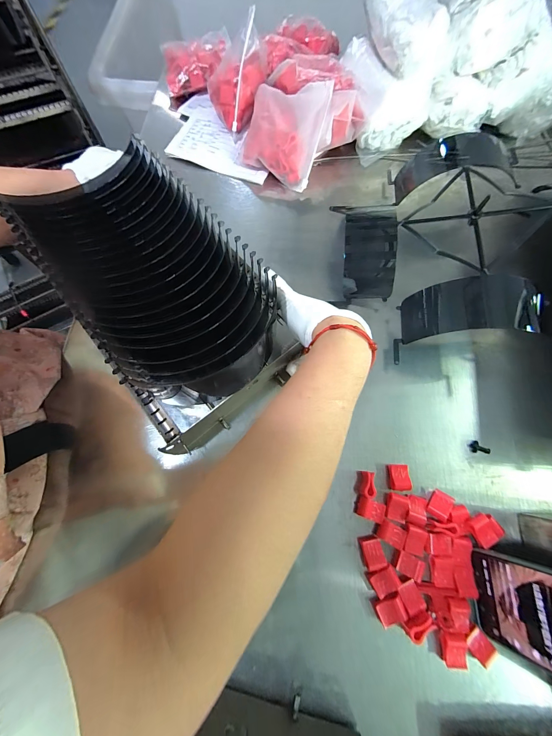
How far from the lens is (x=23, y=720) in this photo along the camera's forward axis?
9.5cm

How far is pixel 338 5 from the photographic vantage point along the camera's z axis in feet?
3.396

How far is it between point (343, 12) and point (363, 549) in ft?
5.660

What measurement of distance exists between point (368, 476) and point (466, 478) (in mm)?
125

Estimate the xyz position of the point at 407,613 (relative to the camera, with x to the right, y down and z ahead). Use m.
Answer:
(0.127, 0.238, 0.257)

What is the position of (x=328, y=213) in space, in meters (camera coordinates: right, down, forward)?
(0.087, -0.248, 0.445)

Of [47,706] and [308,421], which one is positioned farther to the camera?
[308,421]

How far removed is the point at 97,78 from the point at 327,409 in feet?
3.310

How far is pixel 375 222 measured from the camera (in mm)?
384

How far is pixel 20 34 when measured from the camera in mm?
600

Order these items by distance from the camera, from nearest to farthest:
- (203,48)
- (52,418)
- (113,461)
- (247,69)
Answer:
(52,418) → (113,461) → (247,69) → (203,48)

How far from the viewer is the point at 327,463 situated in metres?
0.179

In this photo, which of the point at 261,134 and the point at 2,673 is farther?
the point at 261,134

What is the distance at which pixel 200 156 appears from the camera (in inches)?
18.39

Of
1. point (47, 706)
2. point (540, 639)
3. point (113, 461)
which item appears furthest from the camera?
point (113, 461)

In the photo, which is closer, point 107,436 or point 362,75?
point 107,436

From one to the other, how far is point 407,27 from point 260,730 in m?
0.806

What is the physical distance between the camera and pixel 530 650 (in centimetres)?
22.7

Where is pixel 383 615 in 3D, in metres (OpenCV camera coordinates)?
(0.104, 0.241, 0.260)

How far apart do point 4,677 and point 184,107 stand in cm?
71.4

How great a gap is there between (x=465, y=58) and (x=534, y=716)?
786 mm

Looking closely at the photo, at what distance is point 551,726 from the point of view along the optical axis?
0.796 ft

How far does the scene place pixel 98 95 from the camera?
69.7 centimetres
